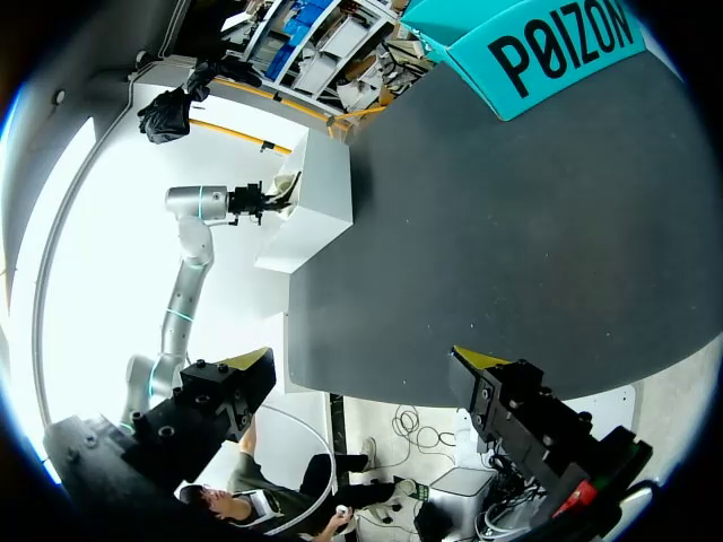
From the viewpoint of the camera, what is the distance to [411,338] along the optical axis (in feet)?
1.152

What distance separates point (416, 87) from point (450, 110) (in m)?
0.173

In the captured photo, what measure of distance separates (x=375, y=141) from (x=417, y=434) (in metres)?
1.400

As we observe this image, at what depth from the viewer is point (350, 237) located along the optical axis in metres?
0.542

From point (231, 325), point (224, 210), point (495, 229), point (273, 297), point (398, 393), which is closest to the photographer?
point (495, 229)

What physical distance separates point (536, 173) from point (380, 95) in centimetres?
211.9

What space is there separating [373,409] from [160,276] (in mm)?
1663

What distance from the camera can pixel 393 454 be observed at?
1165 millimetres

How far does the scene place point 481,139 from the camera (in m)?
0.300

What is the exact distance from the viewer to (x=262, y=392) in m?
0.095

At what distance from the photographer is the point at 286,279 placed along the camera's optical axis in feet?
5.517

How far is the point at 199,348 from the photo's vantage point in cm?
119.3

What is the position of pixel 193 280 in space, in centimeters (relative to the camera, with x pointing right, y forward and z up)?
(-42.4, 48.4, -3.0)

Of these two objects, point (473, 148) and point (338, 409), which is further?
point (338, 409)

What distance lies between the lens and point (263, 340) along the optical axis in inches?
57.60

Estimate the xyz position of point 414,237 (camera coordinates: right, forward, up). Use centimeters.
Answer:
(8.3, 38.8, 5.1)

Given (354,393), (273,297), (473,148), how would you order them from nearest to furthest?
(473,148), (354,393), (273,297)

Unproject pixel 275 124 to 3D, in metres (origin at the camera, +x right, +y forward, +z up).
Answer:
(-0.811, 1.784, 1.314)

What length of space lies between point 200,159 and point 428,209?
1872 mm

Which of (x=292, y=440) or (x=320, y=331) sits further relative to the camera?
(x=292, y=440)

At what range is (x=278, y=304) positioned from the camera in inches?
63.27

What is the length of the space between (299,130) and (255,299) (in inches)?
62.69

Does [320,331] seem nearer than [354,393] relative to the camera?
No
